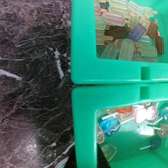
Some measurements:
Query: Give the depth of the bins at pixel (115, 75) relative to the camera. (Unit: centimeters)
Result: 5.0 cm
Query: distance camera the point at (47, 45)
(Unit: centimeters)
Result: 14.8 cm
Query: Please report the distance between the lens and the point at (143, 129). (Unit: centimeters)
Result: 14.0 cm
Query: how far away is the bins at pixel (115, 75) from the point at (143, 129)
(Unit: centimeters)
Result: 12.8 cm
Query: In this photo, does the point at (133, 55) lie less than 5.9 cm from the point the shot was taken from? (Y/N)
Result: N
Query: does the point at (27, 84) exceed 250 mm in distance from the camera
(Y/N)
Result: N
